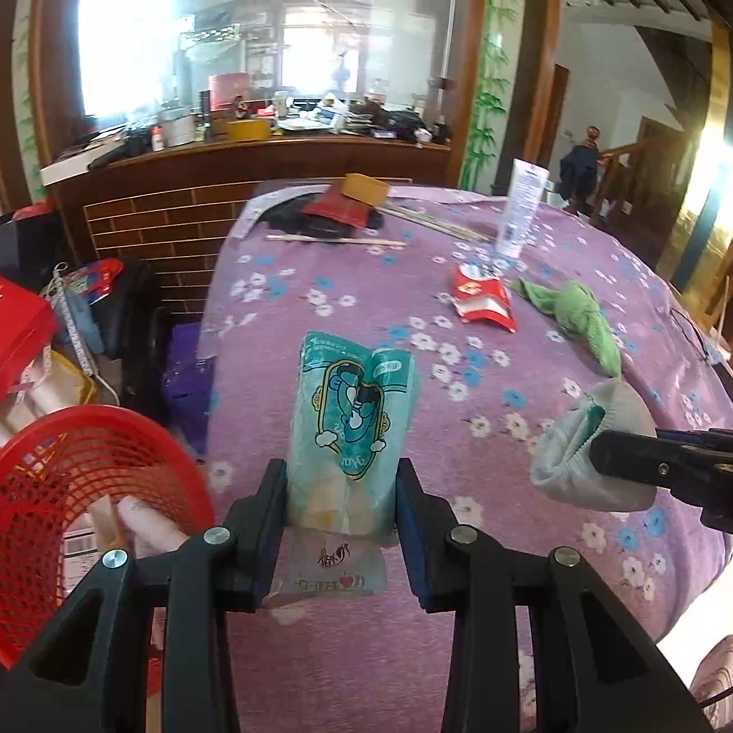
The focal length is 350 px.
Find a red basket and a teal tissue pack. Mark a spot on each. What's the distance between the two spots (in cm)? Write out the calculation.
Red basket: pixel (73, 457), depth: about 21.4 cm
Teal tissue pack: pixel (357, 393), depth: about 12.3 cm
Gap in the image plane: about 22.8 cm
Depth gap = 21.4 - 12.3 = 9.1 cm
Total distance = sqrt(gap in the image plane^2 + depth gap^2) = sqrt(22.8^2 + 9.1^2) = 24.5 cm
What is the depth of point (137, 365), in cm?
76.6
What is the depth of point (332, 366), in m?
0.125
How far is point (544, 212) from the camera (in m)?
0.714
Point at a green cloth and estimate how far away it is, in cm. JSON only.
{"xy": [571, 306], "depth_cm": 33.1}
